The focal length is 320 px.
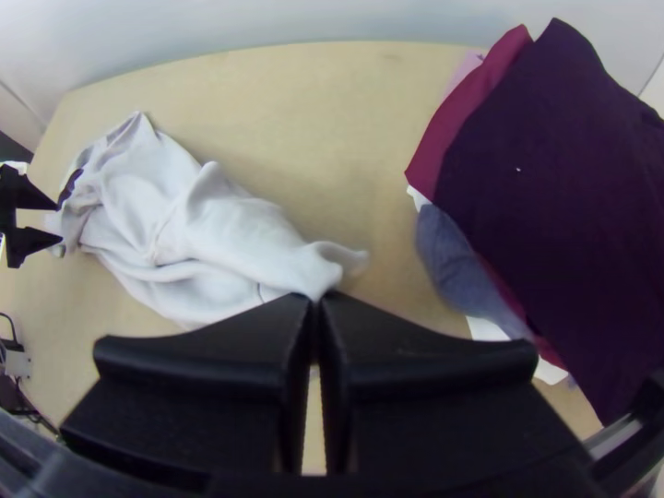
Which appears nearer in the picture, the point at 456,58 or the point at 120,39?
the point at 456,58

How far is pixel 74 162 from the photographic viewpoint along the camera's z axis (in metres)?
0.431

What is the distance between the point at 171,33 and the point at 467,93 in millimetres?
574

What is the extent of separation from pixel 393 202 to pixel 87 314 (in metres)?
0.473

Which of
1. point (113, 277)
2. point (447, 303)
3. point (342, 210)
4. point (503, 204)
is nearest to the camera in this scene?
point (503, 204)

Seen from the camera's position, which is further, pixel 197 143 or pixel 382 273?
pixel 197 143

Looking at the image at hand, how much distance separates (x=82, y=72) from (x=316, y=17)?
2.117ft

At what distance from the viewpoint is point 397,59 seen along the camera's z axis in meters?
0.390

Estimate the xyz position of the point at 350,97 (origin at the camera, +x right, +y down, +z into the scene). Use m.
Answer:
(0.027, -0.199, 0.385)

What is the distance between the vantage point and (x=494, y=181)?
0.591ft

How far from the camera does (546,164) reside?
0.518 ft

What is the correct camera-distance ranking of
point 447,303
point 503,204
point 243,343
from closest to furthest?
point 243,343
point 503,204
point 447,303

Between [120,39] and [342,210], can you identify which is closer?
[342,210]

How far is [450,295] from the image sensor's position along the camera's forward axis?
0.284 meters

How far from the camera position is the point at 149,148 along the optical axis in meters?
0.411

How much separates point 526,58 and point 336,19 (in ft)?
1.247

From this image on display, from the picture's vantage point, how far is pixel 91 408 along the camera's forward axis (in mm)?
31

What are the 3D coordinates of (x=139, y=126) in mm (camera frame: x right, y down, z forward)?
(-328, -200, 437)

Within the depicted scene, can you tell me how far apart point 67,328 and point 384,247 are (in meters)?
0.511

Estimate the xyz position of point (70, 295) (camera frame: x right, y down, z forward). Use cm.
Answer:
(-43.1, 9.4, 39.2)

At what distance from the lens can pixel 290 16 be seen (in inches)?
16.81

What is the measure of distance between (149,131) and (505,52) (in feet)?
1.635

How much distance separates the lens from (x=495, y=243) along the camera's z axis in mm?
184
